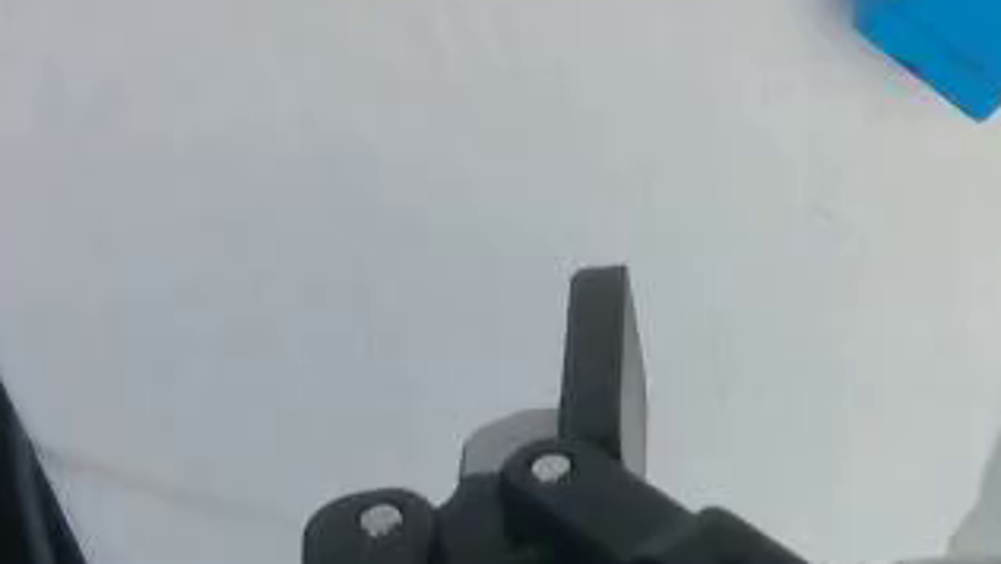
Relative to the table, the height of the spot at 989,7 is 5.3 cm.
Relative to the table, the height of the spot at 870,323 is 0.0 cm.
